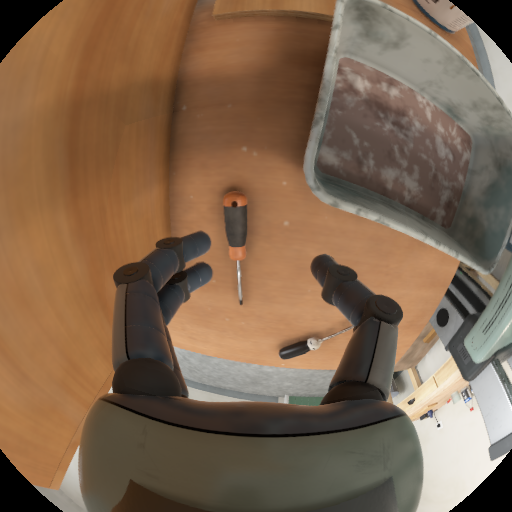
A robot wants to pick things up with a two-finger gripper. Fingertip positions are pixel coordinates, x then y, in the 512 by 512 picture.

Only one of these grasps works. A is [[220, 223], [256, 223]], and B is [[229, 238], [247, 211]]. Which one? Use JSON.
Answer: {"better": "A", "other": "too_narrow"}

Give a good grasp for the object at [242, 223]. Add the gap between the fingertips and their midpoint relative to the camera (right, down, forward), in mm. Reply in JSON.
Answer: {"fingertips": [[221, 224], [255, 226]], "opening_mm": 51, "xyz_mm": [-26, -45, 278]}

